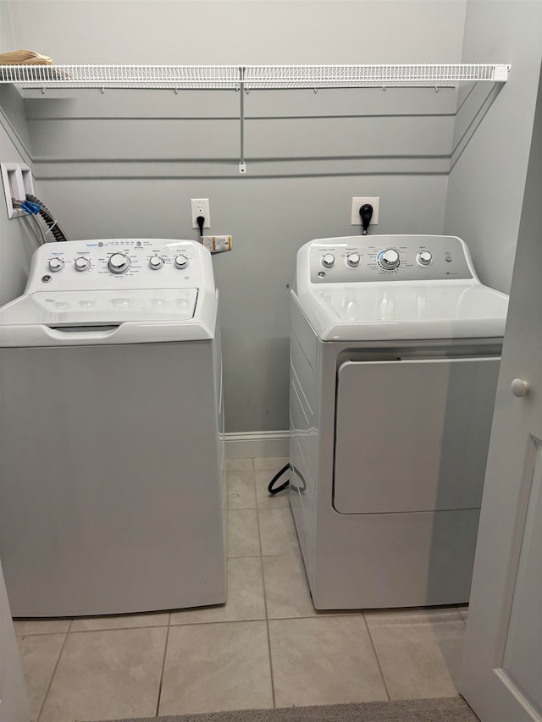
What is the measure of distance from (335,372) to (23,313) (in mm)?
900

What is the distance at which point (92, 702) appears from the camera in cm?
132

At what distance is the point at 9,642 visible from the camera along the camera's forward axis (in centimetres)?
110

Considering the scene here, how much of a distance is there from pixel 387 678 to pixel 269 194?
178cm

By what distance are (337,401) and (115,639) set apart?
0.99m

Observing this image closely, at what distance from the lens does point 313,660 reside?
1427mm

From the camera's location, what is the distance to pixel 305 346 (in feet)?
5.29

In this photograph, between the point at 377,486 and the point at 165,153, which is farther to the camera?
the point at 165,153

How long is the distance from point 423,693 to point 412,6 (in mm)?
2346

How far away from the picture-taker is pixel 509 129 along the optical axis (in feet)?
5.45

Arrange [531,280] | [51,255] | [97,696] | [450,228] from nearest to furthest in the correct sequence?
[531,280], [97,696], [51,255], [450,228]

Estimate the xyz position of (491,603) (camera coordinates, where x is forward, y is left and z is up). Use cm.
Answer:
(113, -50, -55)

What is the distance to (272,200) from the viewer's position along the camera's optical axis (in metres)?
2.13

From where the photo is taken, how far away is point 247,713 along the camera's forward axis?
1271 millimetres

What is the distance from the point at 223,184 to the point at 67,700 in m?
1.84

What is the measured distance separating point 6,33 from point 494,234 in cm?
191

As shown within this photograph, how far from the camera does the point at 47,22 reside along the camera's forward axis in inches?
73.4

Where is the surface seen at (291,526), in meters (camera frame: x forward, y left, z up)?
(2.00, -0.08, -0.66)

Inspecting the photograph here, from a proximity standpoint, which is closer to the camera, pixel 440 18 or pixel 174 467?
pixel 174 467

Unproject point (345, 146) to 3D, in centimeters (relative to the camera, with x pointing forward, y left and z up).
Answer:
(208, -31, 90)

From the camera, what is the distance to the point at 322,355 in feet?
4.31

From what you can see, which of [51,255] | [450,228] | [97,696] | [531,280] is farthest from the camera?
[450,228]
